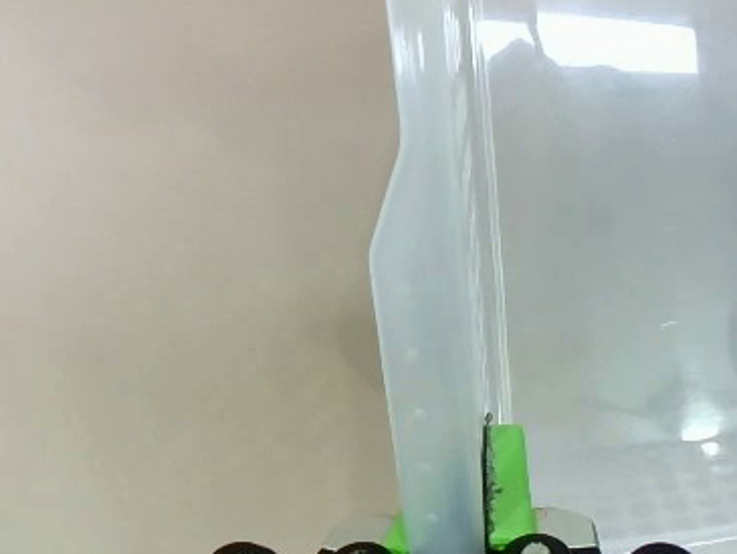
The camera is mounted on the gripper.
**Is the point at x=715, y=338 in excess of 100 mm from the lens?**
yes

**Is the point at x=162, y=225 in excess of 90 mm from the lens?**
yes

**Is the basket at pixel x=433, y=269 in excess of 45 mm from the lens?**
yes

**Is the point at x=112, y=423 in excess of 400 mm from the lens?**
no

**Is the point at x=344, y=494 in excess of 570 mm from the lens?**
no

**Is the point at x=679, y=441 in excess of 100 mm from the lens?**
yes

